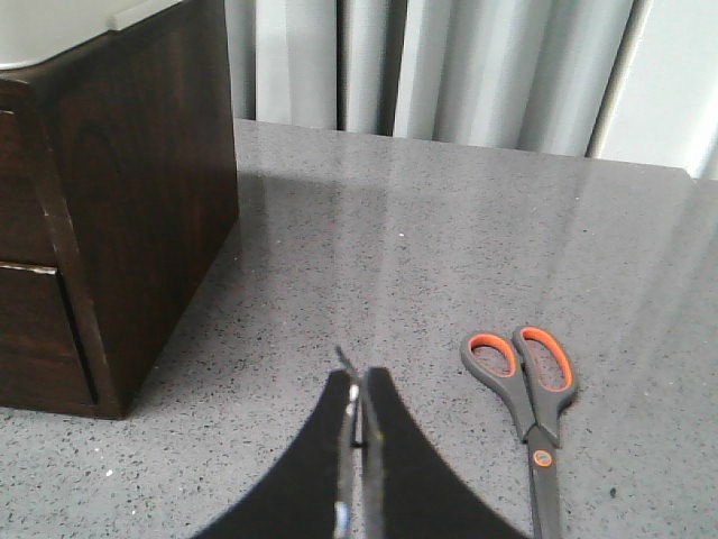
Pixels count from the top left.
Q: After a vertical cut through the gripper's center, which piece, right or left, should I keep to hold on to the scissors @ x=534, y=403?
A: right
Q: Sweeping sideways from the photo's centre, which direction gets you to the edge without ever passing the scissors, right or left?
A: left
